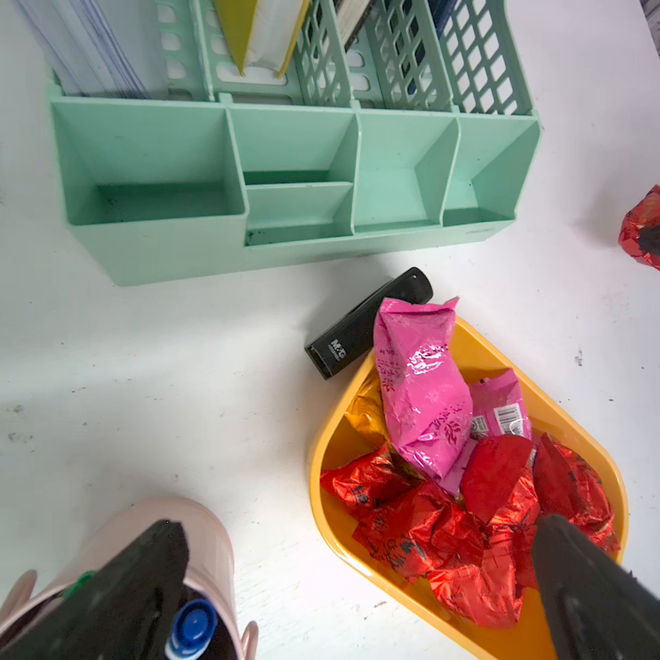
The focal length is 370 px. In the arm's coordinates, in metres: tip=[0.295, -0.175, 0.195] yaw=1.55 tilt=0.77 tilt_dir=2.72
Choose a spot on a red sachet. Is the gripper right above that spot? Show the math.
Red sachet: pixel (366, 482)
Spot straight below the gripper: (269, 459)
Offset right in the picture ≈ 0.058 m
Offset up in the picture ≈ -0.012 m
Picture right, in the arm's axes = (cos(yaw), sin(yaw)) = (cos(1.55), sin(1.55)) = (0.021, 1.000)
Picture up, in the arm's axes = (-sin(yaw), cos(yaw)) = (-1.000, 0.021)
Move = offset right × picture right + offset up × picture up = 0.058 × (0.021, 1.000) + (-0.012) × (-1.000, 0.021) = (0.013, 0.058) m
New position = tip + move = (0.295, -0.175) + (0.013, 0.058) = (0.308, -0.117) m
Distance to move = √(0.013² + 0.058²) = 0.059 m
Lined up (within 0.02 m)? 0.059 ≥ 0.02, so no
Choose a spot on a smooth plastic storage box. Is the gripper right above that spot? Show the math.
Smooth plastic storage box: pixel (344, 450)
Spot straight below the gripper: (269, 459)
Offset right in the picture ≈ 0.050 m
Offset up in the picture ≈ 0.006 m
Picture right, in the arm's axes = (cos(yaw), sin(yaw)) = (cos(1.55), sin(1.55)) = (0.021, 1.000)
Picture up, in the arm's axes = (-sin(yaw), cos(yaw)) = (-1.000, 0.021)
Move = offset right × picture right + offset up × picture up = 0.050 × (0.021, 1.000) + 0.006 × (-1.000, 0.021) = (-0.005, 0.050) m
New position = tip + move = (0.295, -0.175) + (-0.005, 0.050) = (0.290, -0.125) m
Distance to move = √((-0.005)² + 0.050²) = 0.050 m
Lined up (within 0.02 m)? 0.050 ≥ 0.02, so no
